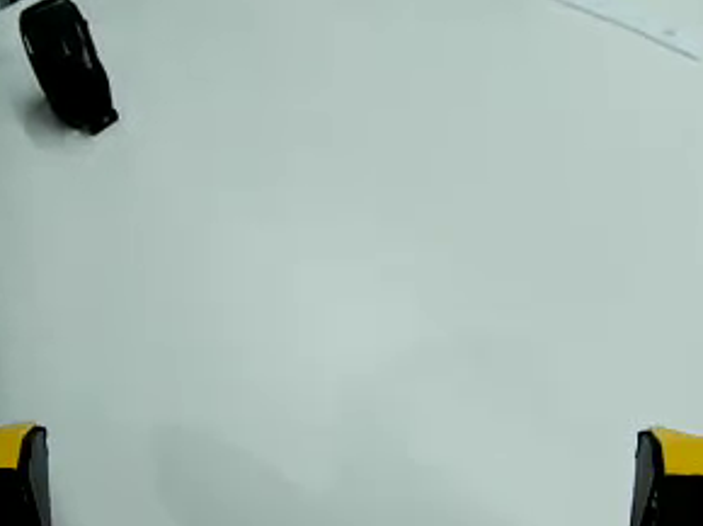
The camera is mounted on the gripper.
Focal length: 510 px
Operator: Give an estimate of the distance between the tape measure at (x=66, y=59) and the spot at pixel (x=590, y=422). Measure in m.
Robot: 0.376 metres.
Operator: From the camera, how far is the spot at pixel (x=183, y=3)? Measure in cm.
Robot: 43.9 centimetres.
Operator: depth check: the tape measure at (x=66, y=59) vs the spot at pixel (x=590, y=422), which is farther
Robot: The tape measure at (x=66, y=59).
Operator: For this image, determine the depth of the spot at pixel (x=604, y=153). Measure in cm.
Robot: 29.0 centimetres.
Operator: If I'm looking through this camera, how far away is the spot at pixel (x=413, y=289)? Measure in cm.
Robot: 23.4 centimetres.
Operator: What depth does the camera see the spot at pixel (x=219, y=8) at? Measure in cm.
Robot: 42.6 centimetres.
